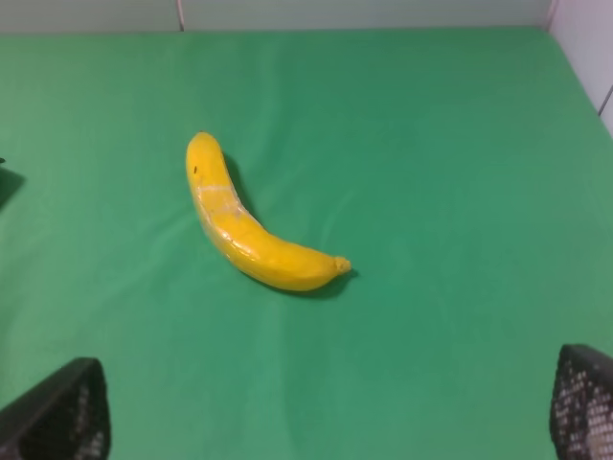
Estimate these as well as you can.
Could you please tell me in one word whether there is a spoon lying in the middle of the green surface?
No

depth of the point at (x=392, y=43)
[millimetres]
654

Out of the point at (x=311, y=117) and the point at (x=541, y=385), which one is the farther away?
point at (x=311, y=117)

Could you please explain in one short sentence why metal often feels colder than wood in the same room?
Metal conducts heat away from your skin faster than wood does.

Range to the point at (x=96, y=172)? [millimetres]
509

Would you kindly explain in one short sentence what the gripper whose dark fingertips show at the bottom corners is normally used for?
It is normally used for grasping and holding objects.

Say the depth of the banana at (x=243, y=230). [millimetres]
432

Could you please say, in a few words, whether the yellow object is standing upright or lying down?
Lying on its side

